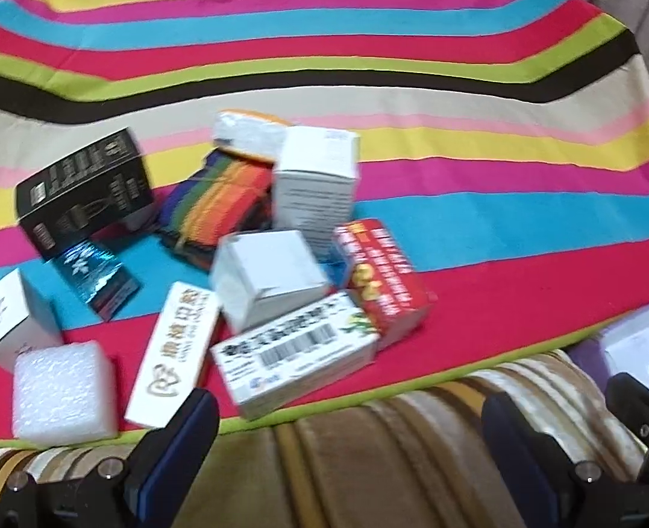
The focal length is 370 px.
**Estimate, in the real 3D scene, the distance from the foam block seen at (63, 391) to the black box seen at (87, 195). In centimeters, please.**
Straight line: 11.2 cm.

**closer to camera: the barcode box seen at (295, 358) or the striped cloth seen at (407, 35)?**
The barcode box is in front.

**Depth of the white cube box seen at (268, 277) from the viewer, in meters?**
The camera is 0.177 m from the white cube box seen at (268, 277).

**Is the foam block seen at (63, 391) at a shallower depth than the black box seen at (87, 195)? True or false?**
True.

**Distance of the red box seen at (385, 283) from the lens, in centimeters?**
Estimated at 18.3 cm.

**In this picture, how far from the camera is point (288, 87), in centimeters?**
It's 38.9 cm away.

